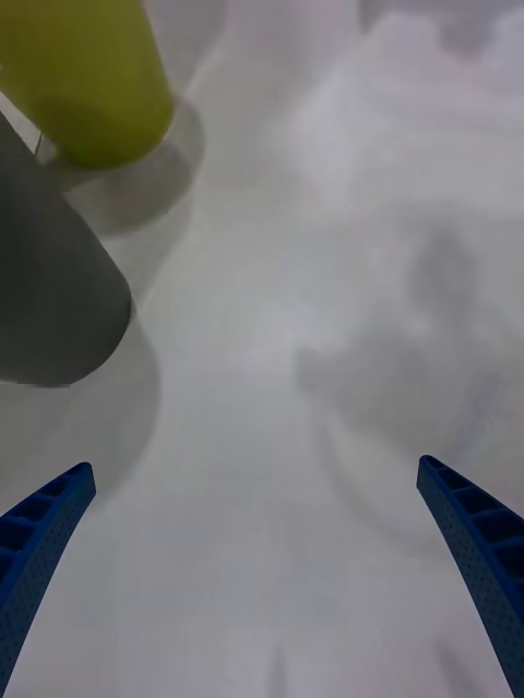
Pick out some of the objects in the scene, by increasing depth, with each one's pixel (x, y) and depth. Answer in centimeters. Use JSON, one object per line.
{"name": "dark gray cup", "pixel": [66, 304], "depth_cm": 32.7}
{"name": "yellow-green cup", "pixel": [90, 74], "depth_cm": 39.6}

